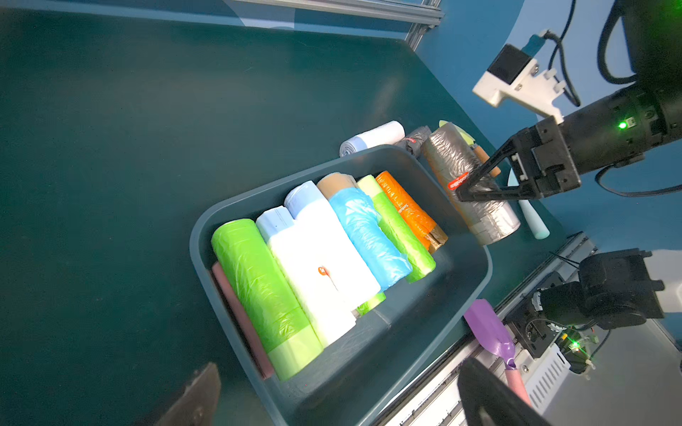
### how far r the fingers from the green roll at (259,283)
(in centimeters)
13.9 centimetres

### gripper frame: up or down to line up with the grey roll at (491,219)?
down

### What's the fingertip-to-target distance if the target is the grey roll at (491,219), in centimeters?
27.7 centimetres

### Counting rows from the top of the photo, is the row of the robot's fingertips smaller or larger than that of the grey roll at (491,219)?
larger

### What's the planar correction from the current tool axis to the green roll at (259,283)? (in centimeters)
6.9 centimetres left; 4.9 centimetres down

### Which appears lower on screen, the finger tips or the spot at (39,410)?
the spot at (39,410)

